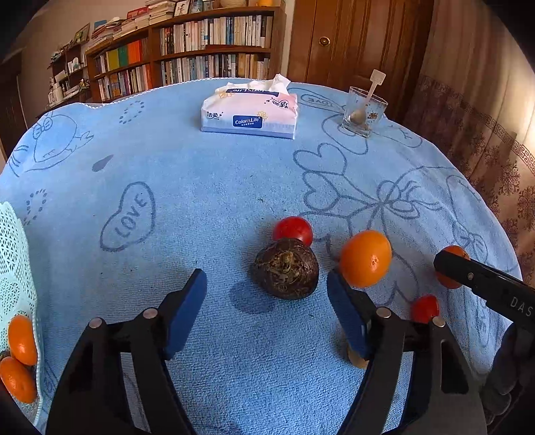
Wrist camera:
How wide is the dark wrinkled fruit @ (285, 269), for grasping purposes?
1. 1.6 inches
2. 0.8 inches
1
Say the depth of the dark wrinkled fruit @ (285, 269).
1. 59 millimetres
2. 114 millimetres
2
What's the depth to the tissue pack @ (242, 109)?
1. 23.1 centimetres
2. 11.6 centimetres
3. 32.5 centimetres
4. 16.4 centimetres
1
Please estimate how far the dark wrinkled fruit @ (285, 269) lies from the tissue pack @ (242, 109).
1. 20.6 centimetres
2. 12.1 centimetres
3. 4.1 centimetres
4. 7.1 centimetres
1
